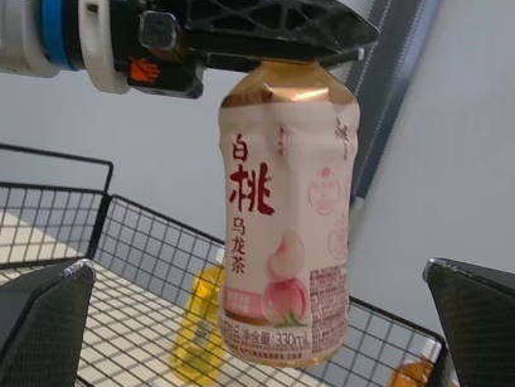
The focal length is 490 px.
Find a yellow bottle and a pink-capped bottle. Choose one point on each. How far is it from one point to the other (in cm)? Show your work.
Yellow bottle: at (199, 352), depth: about 46.9 cm
Pink-capped bottle: at (288, 119), depth: about 18.6 cm
Difference in the image plane: about 16.5 cm
Depth difference = 46.9 - 18.6 = 28.3 cm
Total distance = sqrt(difference in the image plane^2 + depth difference^2) = sqrt(16.5^2 + 28.3^2) = 32.8 cm
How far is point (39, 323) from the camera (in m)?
0.073
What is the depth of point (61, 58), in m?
0.218
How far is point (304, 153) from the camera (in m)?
0.190
